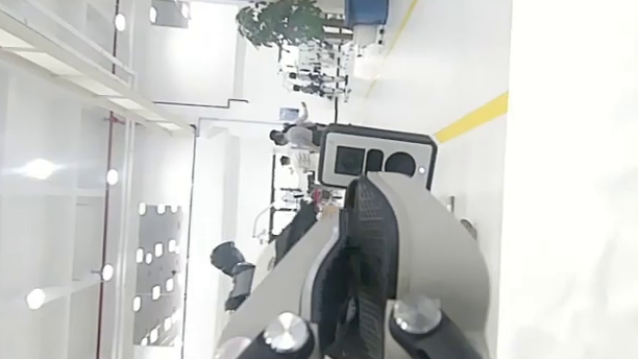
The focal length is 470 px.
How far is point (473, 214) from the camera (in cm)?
251.9
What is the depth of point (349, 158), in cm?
26.4
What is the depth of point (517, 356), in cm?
43.5
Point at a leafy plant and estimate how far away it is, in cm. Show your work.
Position in the image: (278, 25)
Endpoints: (240, 31), (327, 17)
Size in the image = sqrt((327 - 240)^2 + (31 - 17)^2) = 88 px
Actual size: about 111.8 cm
Depth = focal length * actual size / size in the image = 470 * 111.8 / 88 = 597.1 cm
